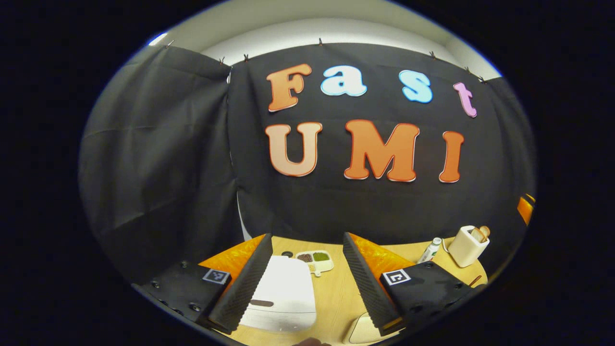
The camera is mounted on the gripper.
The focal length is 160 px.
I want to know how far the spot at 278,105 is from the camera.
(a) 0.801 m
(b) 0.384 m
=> (a)
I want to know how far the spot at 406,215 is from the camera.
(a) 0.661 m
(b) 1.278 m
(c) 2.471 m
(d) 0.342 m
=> (a)
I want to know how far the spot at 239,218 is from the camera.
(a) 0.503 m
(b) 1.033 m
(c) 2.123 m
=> (b)
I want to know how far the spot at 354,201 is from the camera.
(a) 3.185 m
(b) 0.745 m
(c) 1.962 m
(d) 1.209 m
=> (b)
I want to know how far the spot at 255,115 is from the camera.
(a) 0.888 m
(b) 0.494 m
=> (a)
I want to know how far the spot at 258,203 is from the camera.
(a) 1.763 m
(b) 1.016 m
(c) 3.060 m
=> (b)
